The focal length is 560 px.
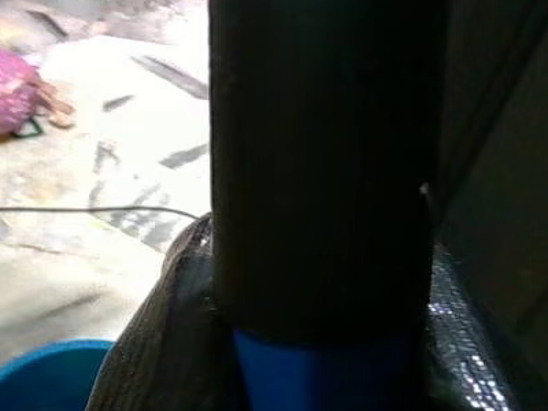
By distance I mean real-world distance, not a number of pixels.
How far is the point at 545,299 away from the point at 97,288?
737mm

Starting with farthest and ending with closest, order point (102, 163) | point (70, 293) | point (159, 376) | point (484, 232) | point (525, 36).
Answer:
point (102, 163) > point (70, 293) > point (484, 232) > point (525, 36) > point (159, 376)

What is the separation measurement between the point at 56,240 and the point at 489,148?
0.826 metres

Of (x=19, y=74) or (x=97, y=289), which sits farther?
(x=19, y=74)

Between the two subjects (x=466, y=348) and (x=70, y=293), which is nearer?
(x=466, y=348)

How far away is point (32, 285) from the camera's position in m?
0.969

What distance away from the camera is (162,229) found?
1.127m

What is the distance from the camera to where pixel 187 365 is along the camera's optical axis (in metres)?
0.058

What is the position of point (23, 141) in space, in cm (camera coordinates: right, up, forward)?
(-57.2, 14.6, 124.1)

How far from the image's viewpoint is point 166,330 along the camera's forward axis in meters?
0.061

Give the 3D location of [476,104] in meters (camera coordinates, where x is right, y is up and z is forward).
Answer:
(0.184, 0.092, 0.508)

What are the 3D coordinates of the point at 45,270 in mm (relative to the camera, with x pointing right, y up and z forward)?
(-417, -119, 999)

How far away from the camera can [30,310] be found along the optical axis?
0.933m

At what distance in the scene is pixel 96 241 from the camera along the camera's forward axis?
1070 millimetres

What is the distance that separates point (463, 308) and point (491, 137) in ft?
1.600

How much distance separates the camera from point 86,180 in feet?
3.910

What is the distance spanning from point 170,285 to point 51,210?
44.53 inches

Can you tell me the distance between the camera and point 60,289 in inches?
38.42

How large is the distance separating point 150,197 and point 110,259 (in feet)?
0.624

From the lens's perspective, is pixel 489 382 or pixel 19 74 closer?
pixel 489 382

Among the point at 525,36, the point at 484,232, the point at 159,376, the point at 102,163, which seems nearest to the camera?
the point at 159,376

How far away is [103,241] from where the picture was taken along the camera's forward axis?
1073mm

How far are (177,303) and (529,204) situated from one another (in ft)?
1.694
